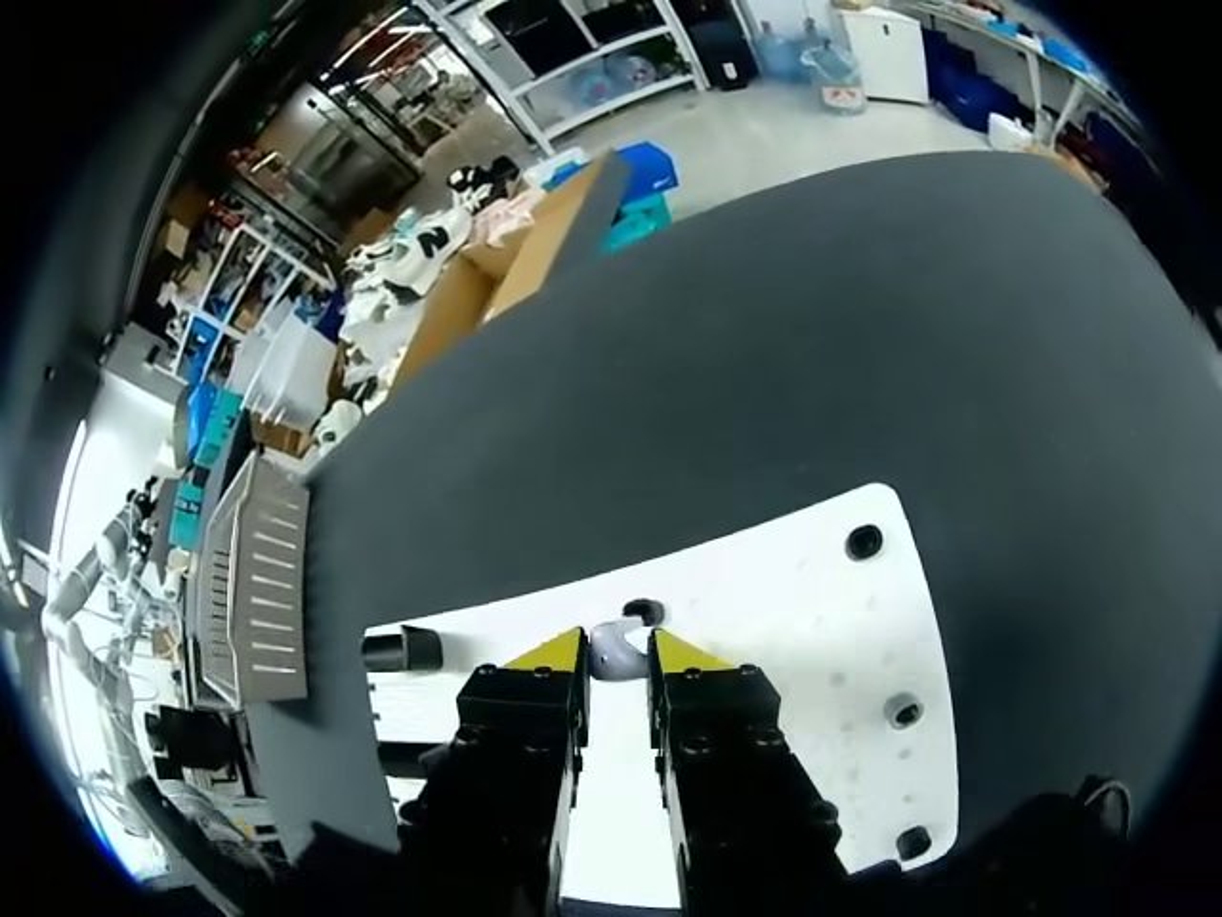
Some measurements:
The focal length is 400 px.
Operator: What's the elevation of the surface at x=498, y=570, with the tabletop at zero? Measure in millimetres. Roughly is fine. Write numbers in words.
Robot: Zero millimetres.
